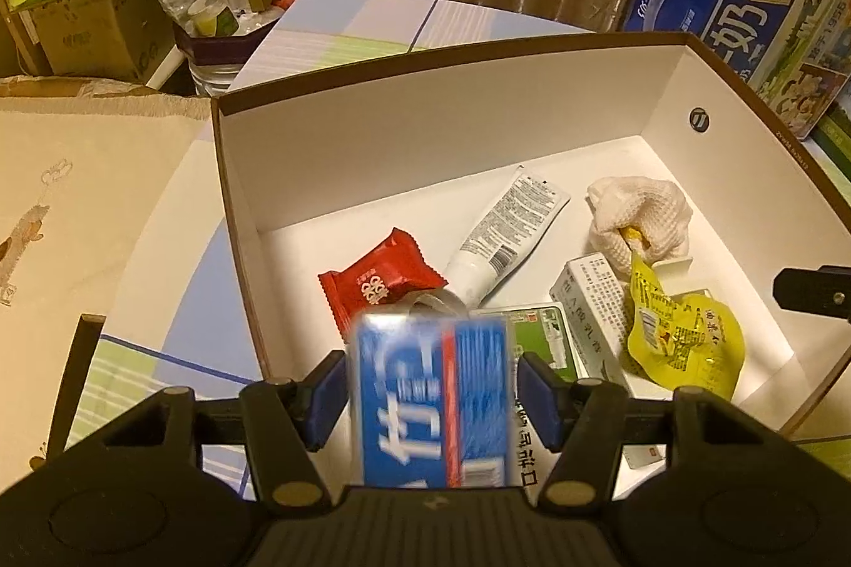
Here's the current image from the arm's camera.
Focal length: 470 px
- Once the photo is flipped left to right, which side of the frame holds the white knitted cloth at (641, 220), right or left?
Options: right | left
- left
- Viewed from the camera, which direction does the red snack packet at (378, 281) move if it trades places with the green-and-white packet at (540, 332): left or right?
Options: left | right
- right
- If detections are sorted by top-left-origin y in ascending order, which comes first, the white tube or the green-and-white packet at (540, 332)?
Options: the white tube | the green-and-white packet
- the white tube
- Seen from the camera, is the motion left or right when the hand shifts sideways from where the green-and-white packet at (540, 332) is to where the red snack packet at (378, 281) is?
Options: right | left
- left
